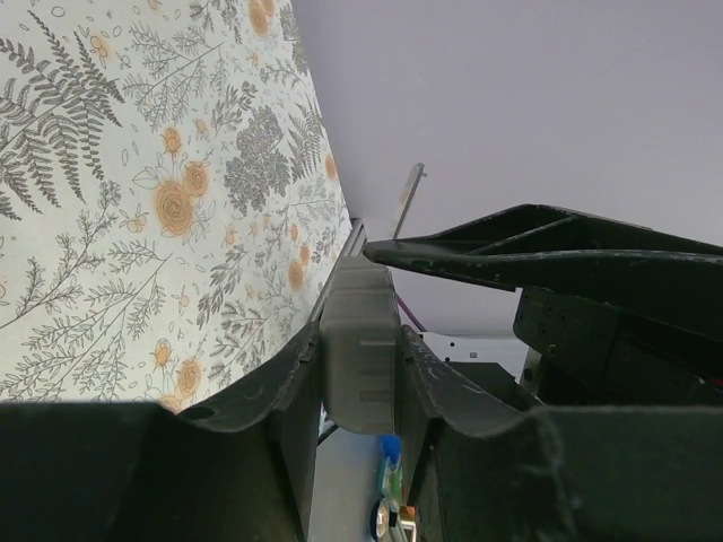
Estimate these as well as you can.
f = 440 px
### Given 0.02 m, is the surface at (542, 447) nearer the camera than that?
nope

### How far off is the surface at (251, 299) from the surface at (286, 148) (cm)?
~20.9 cm

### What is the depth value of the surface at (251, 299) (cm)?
~46.3 cm

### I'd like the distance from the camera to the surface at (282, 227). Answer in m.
~0.536 m

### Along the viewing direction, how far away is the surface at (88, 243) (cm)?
~28.5 cm

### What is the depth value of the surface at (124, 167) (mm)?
~315 mm

